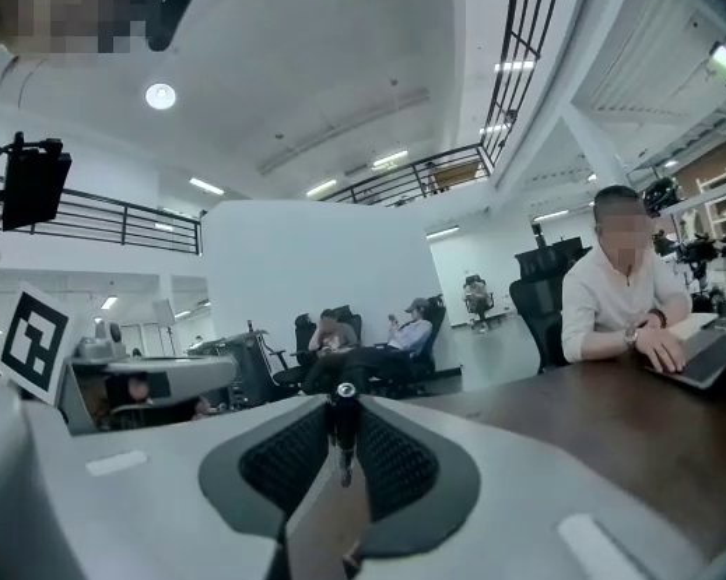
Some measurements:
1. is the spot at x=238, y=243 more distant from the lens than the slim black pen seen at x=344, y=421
Yes.
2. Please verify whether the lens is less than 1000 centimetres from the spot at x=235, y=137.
Yes.
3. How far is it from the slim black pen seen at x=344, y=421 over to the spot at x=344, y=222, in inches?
109.4 inches.
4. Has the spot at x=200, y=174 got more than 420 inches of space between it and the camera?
No.
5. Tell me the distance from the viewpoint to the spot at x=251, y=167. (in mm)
5645 millimetres.
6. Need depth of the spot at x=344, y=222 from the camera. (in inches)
106.3 inches.
